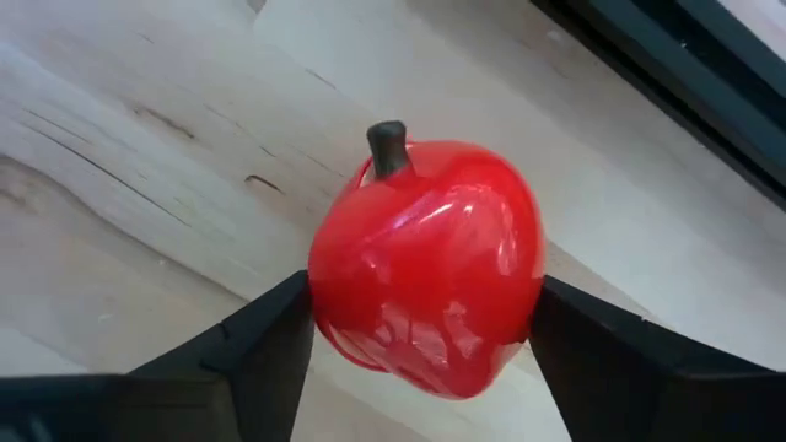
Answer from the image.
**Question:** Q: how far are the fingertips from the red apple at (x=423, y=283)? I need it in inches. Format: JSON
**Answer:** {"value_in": 1.1}

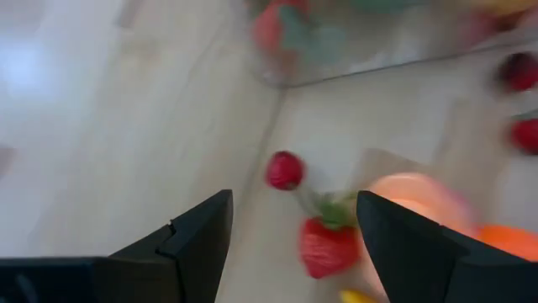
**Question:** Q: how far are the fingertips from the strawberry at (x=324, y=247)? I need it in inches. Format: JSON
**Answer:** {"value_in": 1.7}

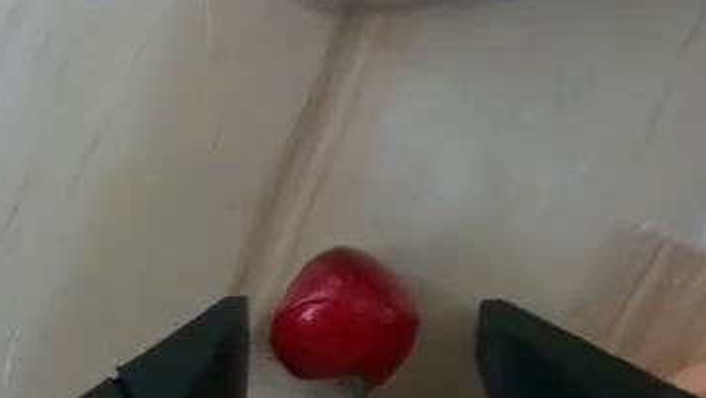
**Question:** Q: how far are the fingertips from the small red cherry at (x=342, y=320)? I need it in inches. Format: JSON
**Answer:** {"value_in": 0.6}

